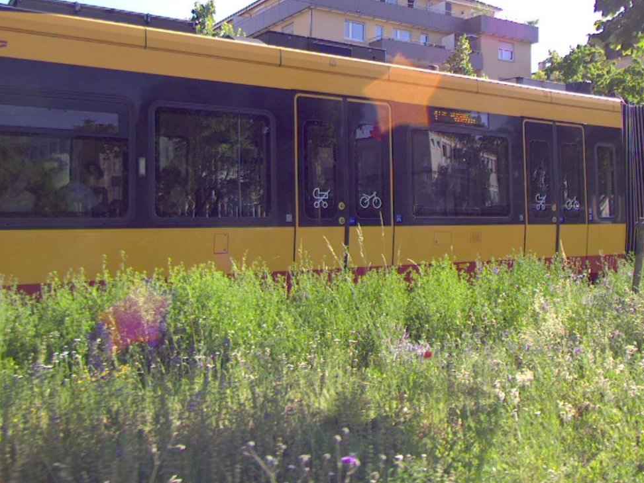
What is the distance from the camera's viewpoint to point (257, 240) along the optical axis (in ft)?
25.0

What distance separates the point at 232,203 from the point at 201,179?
1.68 feet

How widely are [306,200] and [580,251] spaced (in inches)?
211

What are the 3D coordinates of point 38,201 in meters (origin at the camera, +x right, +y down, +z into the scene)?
(-2.81, -0.39, 6.37)

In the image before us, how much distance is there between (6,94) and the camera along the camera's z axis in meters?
6.13

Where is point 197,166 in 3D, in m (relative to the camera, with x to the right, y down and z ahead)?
(-1.39, -0.80, 7.23)

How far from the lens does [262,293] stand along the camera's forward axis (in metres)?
6.89

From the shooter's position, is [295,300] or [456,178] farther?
[456,178]

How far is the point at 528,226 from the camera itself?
33.6ft

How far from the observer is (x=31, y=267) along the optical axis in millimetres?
6292

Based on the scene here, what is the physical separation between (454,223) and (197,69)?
4.26 m

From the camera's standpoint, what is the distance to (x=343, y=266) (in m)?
8.28

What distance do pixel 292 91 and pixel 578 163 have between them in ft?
18.1

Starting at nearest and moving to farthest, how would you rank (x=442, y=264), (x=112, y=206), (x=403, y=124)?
(x=112, y=206) < (x=442, y=264) < (x=403, y=124)

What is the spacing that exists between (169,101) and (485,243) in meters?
5.15

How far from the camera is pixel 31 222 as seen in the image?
6.20m

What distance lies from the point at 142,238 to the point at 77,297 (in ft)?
4.42

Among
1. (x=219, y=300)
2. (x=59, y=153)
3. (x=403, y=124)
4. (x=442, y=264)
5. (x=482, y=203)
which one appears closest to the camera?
(x=219, y=300)

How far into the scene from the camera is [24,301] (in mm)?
5492

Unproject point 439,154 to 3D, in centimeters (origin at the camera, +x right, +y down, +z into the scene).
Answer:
(185, -132, 1029)

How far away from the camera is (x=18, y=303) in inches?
238

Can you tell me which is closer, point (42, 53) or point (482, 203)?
point (42, 53)
